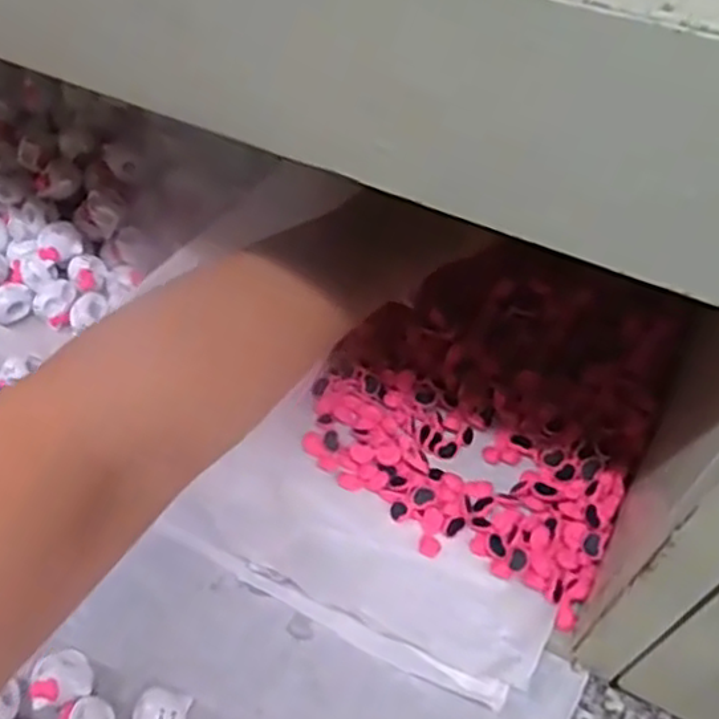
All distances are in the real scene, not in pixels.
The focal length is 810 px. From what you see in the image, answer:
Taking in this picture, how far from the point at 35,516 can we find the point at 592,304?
310 mm

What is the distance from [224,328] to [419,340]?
0.554ft

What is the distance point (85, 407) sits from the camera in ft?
0.77

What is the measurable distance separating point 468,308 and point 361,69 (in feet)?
0.93

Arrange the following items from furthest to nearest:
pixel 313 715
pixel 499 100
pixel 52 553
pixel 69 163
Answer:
1. pixel 69 163
2. pixel 313 715
3. pixel 52 553
4. pixel 499 100

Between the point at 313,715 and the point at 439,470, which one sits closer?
the point at 313,715

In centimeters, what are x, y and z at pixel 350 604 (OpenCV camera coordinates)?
(-0.6, 10.8, 35.8)

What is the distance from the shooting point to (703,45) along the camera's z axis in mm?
151

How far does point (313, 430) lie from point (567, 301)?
0.15 metres

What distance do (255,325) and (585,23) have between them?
160 mm

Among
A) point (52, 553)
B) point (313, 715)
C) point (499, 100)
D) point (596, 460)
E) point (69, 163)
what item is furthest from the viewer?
point (69, 163)

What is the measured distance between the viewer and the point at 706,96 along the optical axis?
0.509 feet

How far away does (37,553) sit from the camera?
0.21m

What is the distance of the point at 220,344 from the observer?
274 millimetres

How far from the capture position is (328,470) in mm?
394

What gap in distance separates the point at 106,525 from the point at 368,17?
6.31 inches

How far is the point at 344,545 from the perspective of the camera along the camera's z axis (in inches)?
14.64

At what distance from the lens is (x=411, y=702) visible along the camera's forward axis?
1.160ft

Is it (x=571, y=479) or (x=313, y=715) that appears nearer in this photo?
(x=313, y=715)

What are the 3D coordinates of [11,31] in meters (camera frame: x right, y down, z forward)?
(-0.103, -0.096, 0.224)

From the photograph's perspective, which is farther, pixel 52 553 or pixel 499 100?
pixel 52 553

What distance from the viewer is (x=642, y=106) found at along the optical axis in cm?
15.8

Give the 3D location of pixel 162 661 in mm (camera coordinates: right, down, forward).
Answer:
(-88, 134, 349)
